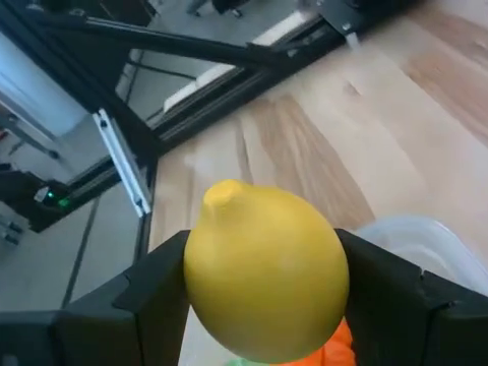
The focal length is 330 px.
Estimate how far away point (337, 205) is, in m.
0.269
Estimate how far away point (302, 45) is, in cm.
41.3
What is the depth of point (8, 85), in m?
3.420
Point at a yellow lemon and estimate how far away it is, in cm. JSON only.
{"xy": [265, 268], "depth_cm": 7.5}
